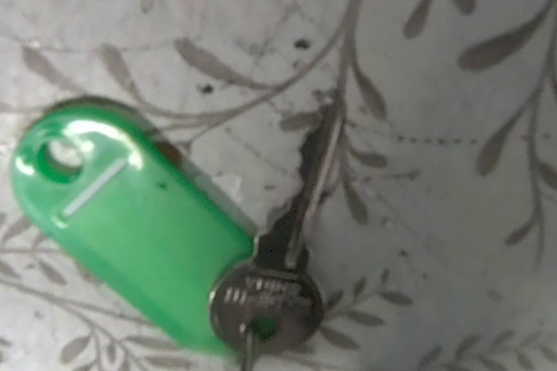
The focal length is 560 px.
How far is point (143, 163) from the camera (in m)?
0.082
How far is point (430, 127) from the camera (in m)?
0.082
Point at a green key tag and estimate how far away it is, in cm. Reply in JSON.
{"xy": [98, 186], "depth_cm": 8.3}
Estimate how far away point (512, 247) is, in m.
0.090
